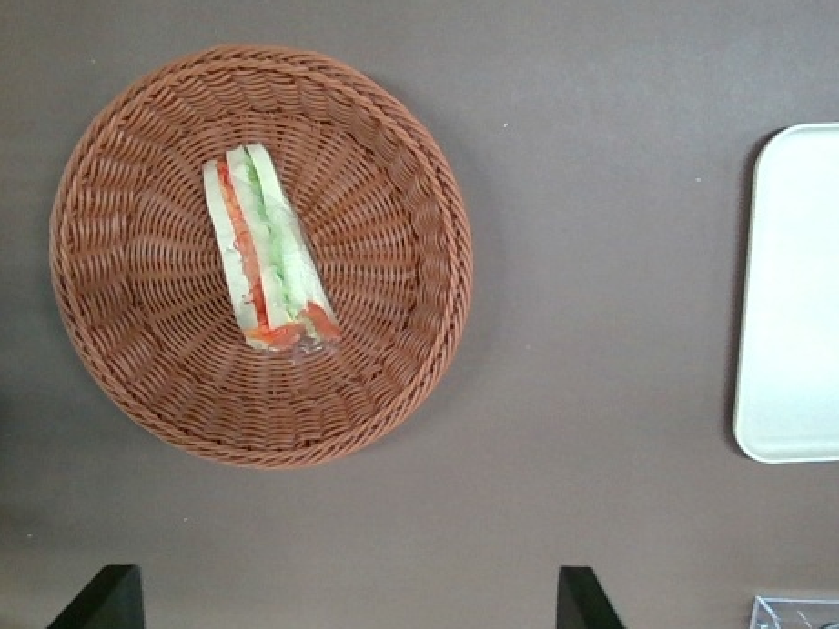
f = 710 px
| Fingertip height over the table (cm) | 39.6 |
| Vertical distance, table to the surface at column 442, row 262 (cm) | 4.3 |
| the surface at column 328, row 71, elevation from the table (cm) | 5.5 |
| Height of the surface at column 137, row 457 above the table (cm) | 0.0 |
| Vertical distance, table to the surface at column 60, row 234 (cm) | 5.2 |
